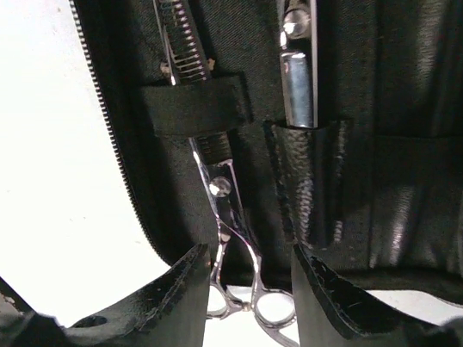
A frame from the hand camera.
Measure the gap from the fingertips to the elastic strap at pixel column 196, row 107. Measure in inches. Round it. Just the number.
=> 2
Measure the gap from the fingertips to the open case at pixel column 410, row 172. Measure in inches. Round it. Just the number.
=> 3
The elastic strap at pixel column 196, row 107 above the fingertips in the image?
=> yes
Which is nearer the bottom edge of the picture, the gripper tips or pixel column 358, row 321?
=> pixel column 358, row 321
